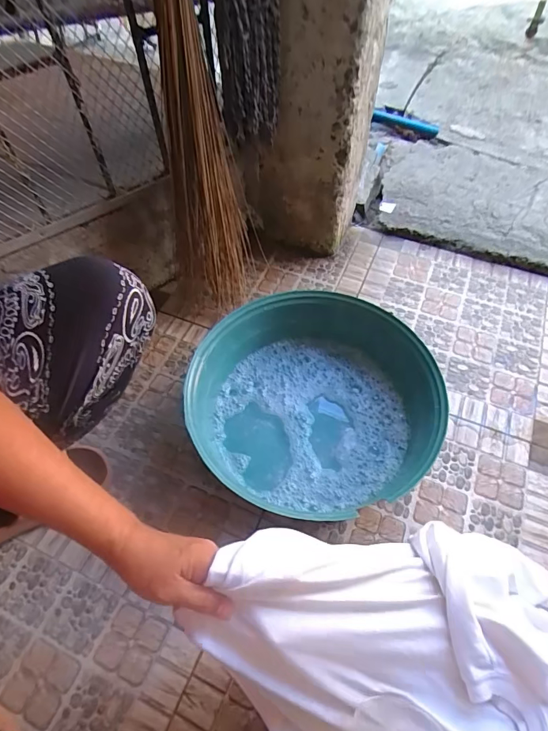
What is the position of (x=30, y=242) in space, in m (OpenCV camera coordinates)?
(-0.369, -0.187, 0.632)

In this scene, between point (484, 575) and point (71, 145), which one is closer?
point (484, 575)

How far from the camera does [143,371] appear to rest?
747 mm

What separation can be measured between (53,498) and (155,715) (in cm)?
33.4

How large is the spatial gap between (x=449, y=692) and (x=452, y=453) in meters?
0.34

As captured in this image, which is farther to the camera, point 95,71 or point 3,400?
point 95,71

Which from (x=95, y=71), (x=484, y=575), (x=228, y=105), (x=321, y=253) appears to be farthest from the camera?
(x=321, y=253)

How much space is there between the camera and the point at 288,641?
341 millimetres

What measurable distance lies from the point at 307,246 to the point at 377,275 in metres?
0.16

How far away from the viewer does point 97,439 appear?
26.78 inches

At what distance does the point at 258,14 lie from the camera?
20.79 inches

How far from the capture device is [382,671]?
36.9cm

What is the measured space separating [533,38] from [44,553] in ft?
7.99

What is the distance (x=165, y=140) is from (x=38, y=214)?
0.22 m

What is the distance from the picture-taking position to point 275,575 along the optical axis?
1.089 feet

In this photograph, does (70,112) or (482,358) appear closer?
(70,112)

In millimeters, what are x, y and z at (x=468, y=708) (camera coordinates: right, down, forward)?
(177, 310, 378)

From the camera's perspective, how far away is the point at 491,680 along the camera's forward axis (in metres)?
0.37

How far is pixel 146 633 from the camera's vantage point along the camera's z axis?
20.92 inches

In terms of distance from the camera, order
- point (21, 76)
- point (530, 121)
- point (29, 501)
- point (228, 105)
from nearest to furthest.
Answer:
point (29, 501) → point (21, 76) → point (228, 105) → point (530, 121)

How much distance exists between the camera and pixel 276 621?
0.34 meters

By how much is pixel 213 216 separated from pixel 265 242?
28.4 cm

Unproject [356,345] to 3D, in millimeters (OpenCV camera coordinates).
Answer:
(142, -35, 718)
